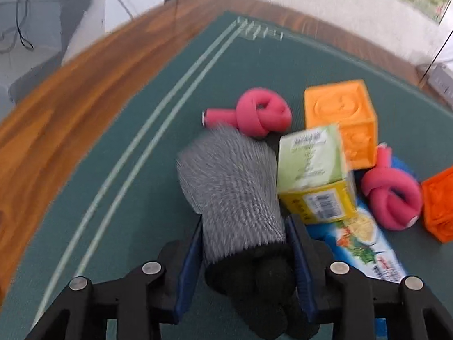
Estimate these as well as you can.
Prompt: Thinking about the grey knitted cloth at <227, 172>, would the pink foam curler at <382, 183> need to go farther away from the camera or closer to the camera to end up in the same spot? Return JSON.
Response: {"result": "closer"}

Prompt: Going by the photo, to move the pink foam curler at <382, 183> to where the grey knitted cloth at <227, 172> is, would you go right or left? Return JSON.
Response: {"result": "left"}

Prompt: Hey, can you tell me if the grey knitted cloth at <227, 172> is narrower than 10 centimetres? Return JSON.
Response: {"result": true}

